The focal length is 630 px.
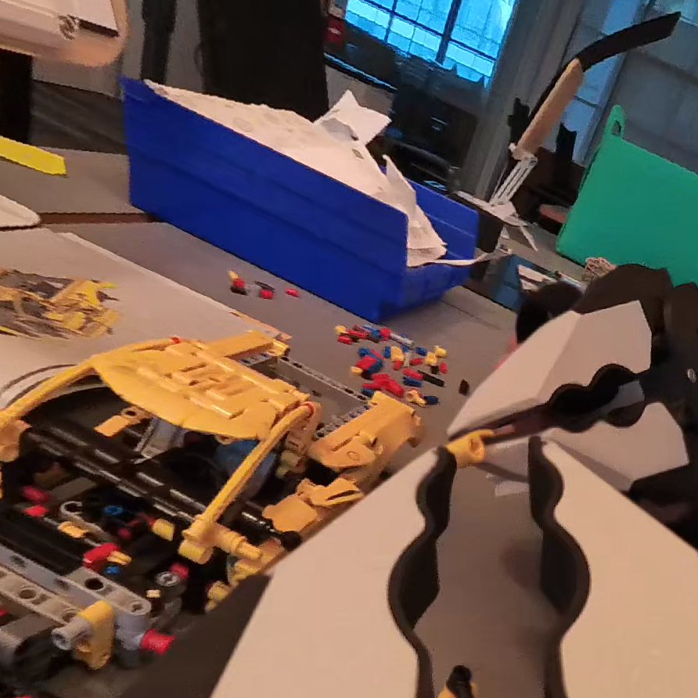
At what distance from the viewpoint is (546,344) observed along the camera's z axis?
0.628 feet

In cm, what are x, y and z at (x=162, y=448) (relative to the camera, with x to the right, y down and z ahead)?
(-7.7, 4.6, 29.9)

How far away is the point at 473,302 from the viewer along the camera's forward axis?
2.696ft

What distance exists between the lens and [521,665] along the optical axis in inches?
9.82

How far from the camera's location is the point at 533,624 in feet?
0.911

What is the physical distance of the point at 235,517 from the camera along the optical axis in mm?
235

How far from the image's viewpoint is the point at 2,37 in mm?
499

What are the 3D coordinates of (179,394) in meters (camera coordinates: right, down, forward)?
(-0.059, 0.020, 0.259)

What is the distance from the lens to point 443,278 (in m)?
0.668

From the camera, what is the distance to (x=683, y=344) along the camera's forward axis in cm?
22.5

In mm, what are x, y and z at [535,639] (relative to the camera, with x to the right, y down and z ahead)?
(87, 135, 267)

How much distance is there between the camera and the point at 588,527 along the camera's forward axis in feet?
0.312
